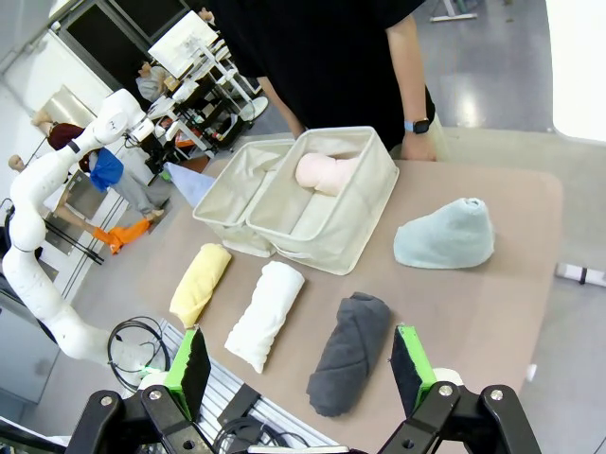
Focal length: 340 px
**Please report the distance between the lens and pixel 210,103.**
around 322.0 cm

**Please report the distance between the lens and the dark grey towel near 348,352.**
around 51.9 cm

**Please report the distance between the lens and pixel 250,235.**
around 78.1 cm

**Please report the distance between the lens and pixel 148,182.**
around 413.8 cm

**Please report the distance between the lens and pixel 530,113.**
around 165.7 cm

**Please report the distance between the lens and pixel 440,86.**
around 220.5 cm

